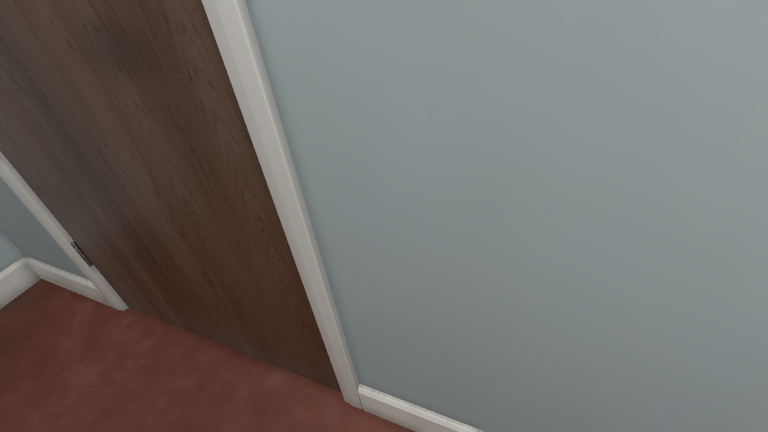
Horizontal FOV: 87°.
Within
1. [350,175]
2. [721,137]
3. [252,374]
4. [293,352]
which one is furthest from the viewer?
[252,374]

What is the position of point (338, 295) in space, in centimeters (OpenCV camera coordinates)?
(-7.9, 13.8, 69.8)

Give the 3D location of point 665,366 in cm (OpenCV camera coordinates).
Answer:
(34.0, 18.2, 48.8)

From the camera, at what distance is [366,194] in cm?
51.4

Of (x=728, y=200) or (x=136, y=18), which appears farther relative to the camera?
(x=136, y=18)

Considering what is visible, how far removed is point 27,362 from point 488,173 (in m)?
1.436

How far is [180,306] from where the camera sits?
107.0 centimetres

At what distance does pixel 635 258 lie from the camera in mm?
412

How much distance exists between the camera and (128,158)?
27.71 inches

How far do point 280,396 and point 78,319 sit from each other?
76.4 cm

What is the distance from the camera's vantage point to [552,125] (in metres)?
0.361

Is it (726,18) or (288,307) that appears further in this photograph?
(288,307)

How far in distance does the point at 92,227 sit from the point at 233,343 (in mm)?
448

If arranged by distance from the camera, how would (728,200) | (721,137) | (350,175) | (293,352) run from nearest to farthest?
(721,137)
(728,200)
(350,175)
(293,352)

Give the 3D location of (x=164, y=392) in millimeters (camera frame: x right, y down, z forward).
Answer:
(-568, 456, 1043)

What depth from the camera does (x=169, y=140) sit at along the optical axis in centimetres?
62.0

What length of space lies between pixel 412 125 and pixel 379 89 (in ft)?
0.163

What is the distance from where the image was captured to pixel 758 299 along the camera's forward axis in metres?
0.385

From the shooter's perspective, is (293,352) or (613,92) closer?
(613,92)

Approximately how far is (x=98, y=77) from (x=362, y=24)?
45.7cm

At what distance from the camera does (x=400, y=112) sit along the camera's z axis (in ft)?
1.371

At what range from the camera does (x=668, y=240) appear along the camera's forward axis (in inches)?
15.14

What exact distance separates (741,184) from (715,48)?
11.9 centimetres
